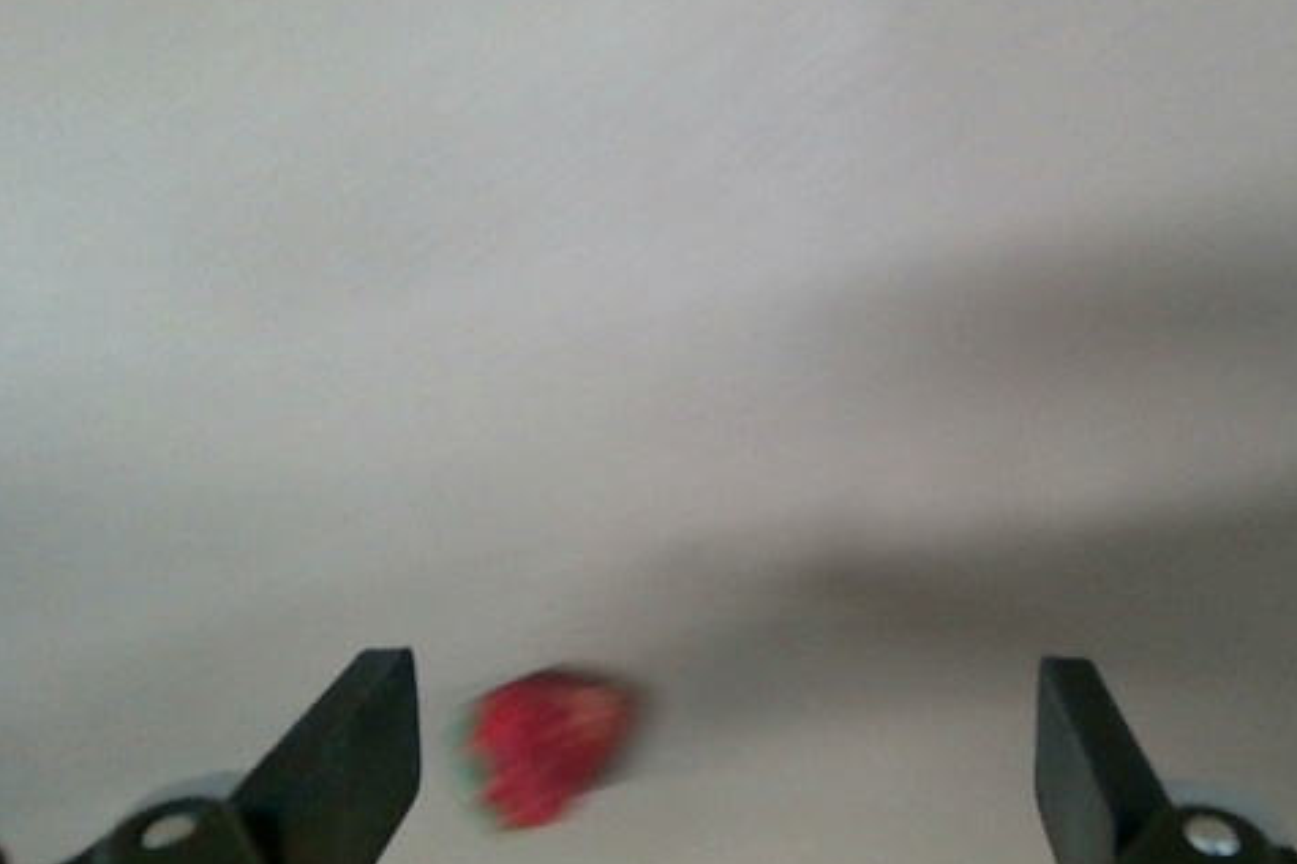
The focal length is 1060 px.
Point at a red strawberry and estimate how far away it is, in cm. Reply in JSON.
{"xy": [549, 731], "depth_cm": 24.3}
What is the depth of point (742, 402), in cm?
23.0
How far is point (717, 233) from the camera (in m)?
0.23
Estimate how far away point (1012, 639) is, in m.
0.23
